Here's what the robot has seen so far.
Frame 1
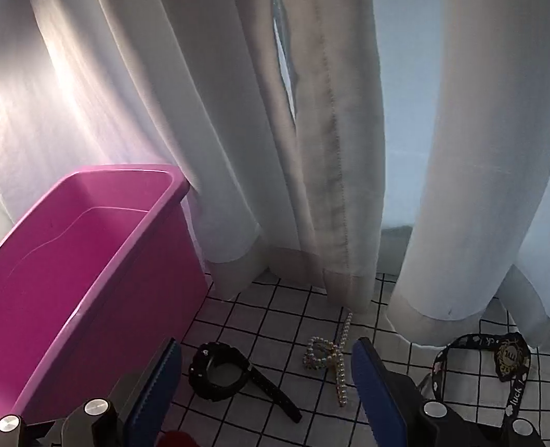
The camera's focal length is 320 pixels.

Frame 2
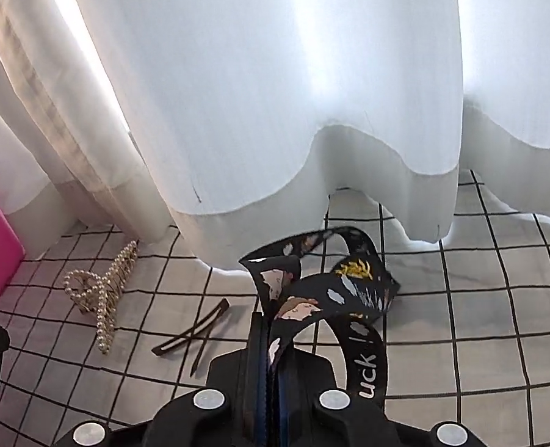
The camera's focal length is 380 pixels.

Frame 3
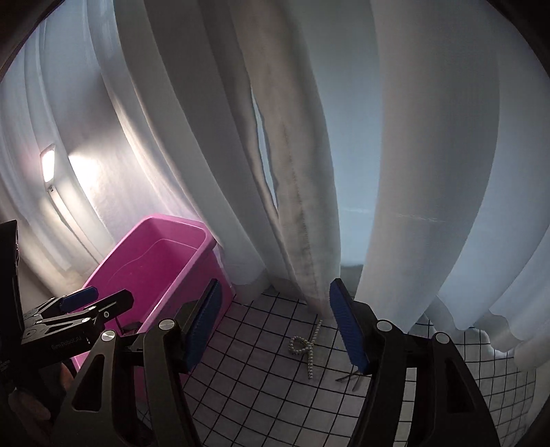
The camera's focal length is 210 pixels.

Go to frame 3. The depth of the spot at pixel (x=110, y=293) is 0.355 metres.
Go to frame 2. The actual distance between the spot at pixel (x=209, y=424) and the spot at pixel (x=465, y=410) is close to 0.181 metres.
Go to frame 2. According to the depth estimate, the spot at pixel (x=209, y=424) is 0.073 metres from the camera.
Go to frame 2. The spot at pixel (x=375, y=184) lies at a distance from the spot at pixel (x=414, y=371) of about 0.162 metres.
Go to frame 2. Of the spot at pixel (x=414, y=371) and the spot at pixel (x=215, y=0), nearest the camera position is the spot at pixel (x=215, y=0).
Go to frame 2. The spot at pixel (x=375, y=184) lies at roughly 0.314 metres from the camera.
